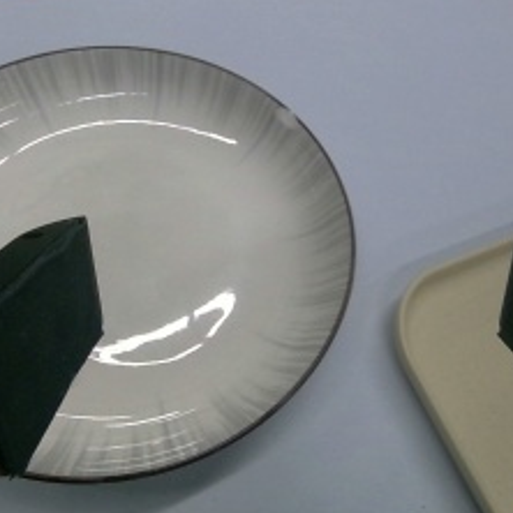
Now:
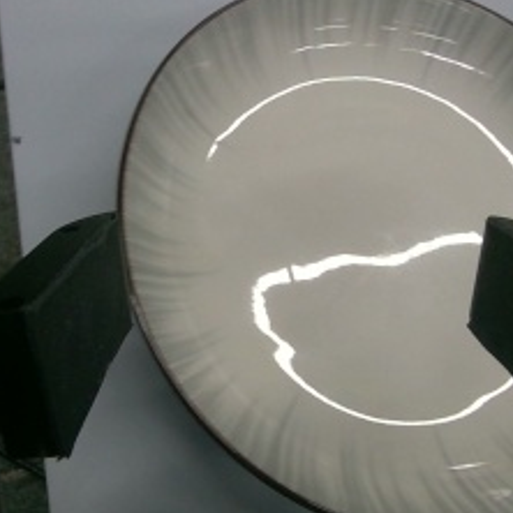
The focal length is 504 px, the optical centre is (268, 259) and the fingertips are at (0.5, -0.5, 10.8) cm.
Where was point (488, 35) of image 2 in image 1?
[193, 75]
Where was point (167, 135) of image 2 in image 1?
out of view
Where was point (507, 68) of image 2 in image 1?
[217, 99]
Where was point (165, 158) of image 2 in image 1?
out of view
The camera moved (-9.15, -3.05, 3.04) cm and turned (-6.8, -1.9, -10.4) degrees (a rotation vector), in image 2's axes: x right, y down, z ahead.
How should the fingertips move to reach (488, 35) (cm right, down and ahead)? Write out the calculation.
In image 1: (193, 75)
Lens distortion: small
Without the rotation = (193, 75) rotated by (6.8, 1.9, 10.4) degrees = (248, -5)
Disparity in x = 248 - 488 = -240 px
Pixels from centre = 248 - 268 = -20 px
Depth = (focal length * move right - pixels from centre * move ahead) / disparity = (504 * (-9.15) - (-20) * 3.04) / (-240) = (-4611.6 - (-60.8)) / (-240) = -4550.8 / (-240) = 19.0 cm
Right of the camera = (x - centre x) * depth / focal length = (488 - 268) * 19.0 / 504 = 8.3 cm
Down from the camera = (y - centre y) * depth / focal length = (35 - 259) * 19.0 / 504 = -8.4 cm
Offset = (right, down, depth) - fingertips = (8.3, -8.4, 19.0) - (0.5, -0.5, 10.8) = (7.8, -7.9, 8.2) cm
Between the fingers? no
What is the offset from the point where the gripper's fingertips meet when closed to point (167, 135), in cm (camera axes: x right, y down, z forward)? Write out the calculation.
In image 1: out of view, so can't triangulate
Depth ~ 15.5 cm
Right of the camera = (x - centre x) * depth / focal length = (167 - 268) * 15.5 / 504 = -3.1 cm
Down from the camera = (y - centre y) * depth / focal length = (135 - 259) * 15.5 / 504 = -3.8 cm
Offset = (right, down, depth) - fingertips = (-3.1, -3.8, 15.5) - (0.5, -0.5, 10.8) = (-3.6, -3.3, 4.7) cm
Between the fingers? no
